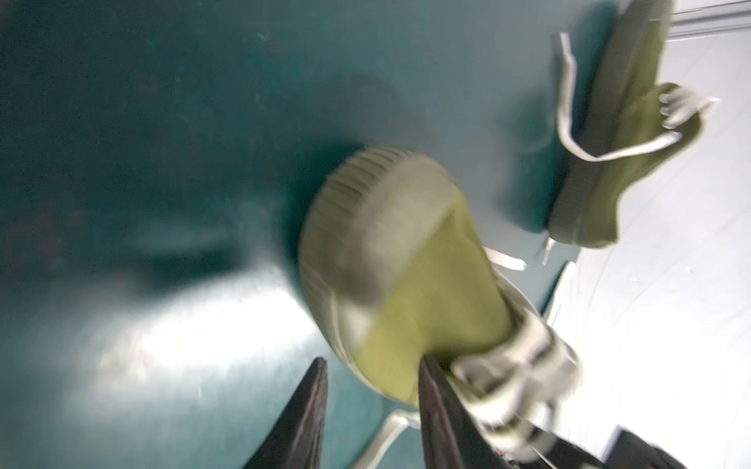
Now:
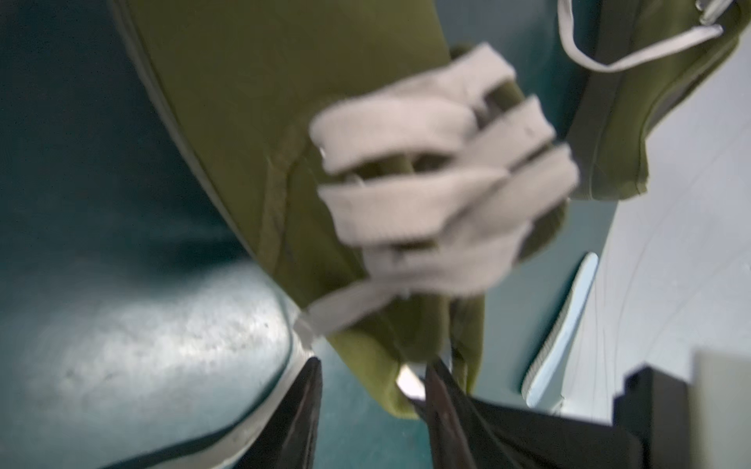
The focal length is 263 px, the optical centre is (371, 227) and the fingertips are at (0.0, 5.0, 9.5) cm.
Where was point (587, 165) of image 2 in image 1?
[572, 226]
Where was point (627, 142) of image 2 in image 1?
[604, 213]
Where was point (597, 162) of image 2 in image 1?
[581, 224]
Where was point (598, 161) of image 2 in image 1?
[582, 223]
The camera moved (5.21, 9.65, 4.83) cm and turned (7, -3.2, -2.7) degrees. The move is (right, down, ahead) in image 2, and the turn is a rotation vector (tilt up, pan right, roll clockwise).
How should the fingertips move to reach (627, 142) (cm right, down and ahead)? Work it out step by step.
In image 1: (604, 213)
Lens distortion: small
With the camera's turn undone = (604, 213) rotated by (-7, 3.2, 2.7) degrees = (632, 257)
Shift in y = 257 - 142 = 115 px
Pixels from centre = 257 - 227 = 30 px
Depth = (focal length * move down - pixels from centre * move ahead) / shift = (263 * 9.65 - 30 * 4.83) / 115 = (2537.95 - 144.9) / 115 = 2393.05 / 115 = 20.8 cm
Right of the camera ≈ 20.3 cm
Down from the camera ≈ -6.4 cm
From the fingertips = (right, down, depth) - fingertips = (20.3, -6.4, 20.8) - (0.0, 5.0, 9.5) = (20.3, -11.4, 11.3) cm
Between the fingers? no
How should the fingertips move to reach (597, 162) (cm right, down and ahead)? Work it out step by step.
In image 1: (581, 224)
Lens distortion: small
With the camera's turn undone = (581, 224) rotated by (-7, 3.2, 2.7) degrees = (607, 268)
Shift in y = 268 - 162 = 106 px
Pixels from centre = 268 - 227 = 41 px
Depth = (focal length * move down - pixels from centre * move ahead) / shift = (263 * 9.65 - 41 * 4.83) / 106 = (2537.95 - 198.03) / 106 = 2339.92 / 106 = 22.1 cm
Right of the camera ≈ 19.1 cm
Down from the camera ≈ -5.1 cm
From the fingertips = (right, down, depth) - fingertips = (19.1, -5.1, 22.1) - (0.0, 5.0, 9.5) = (19.1, -10.1, 12.6) cm
Between the fingers? no
